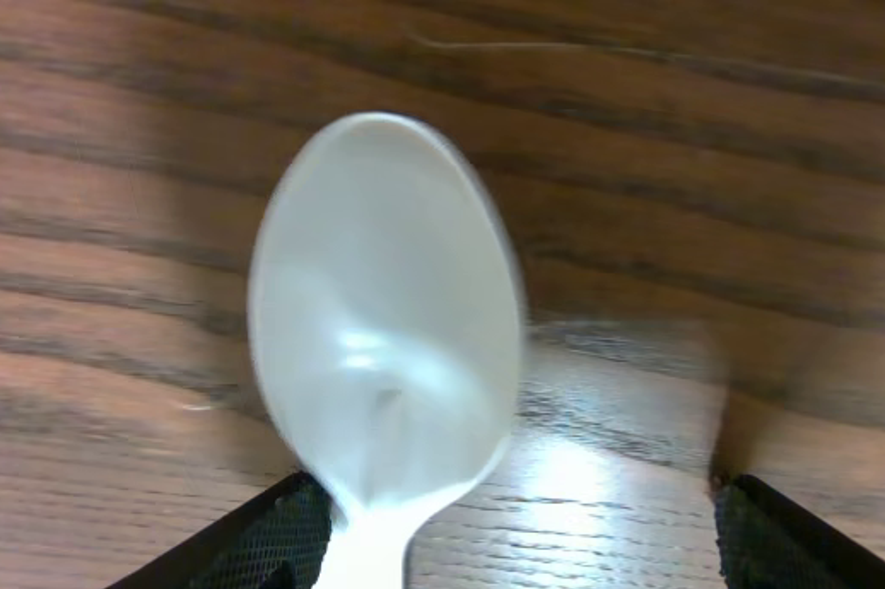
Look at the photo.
The gap between the jaw tips and the white spoon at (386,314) is about 4.0 centimetres.
